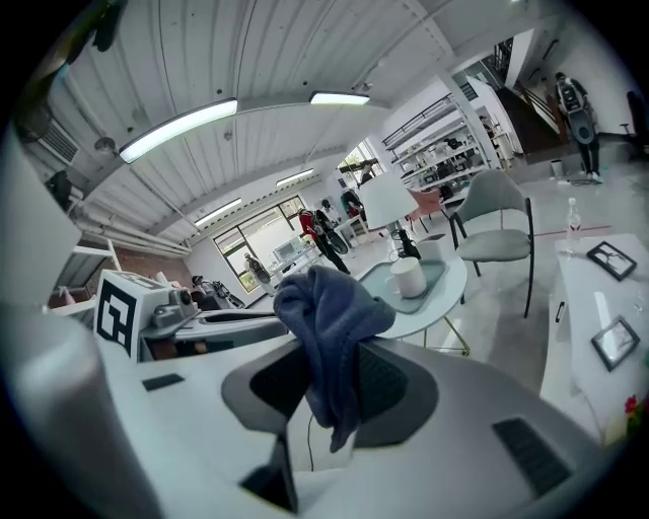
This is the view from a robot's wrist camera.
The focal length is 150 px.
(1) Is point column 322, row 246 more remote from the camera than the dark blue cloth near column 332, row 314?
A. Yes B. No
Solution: A
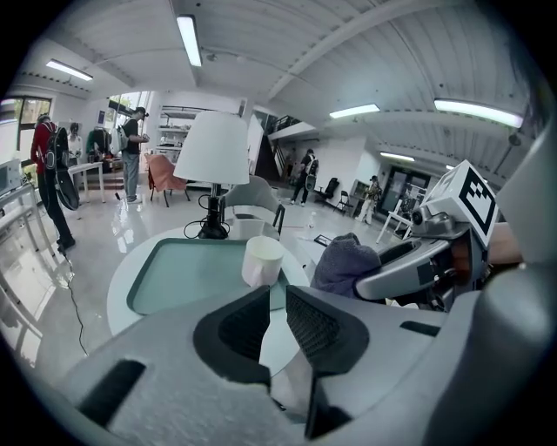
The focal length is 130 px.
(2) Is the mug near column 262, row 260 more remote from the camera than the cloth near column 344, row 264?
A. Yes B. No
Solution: A
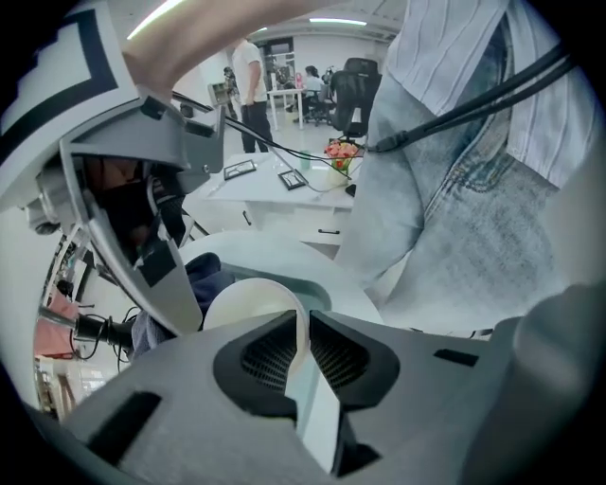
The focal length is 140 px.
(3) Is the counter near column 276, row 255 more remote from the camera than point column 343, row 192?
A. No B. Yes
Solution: A
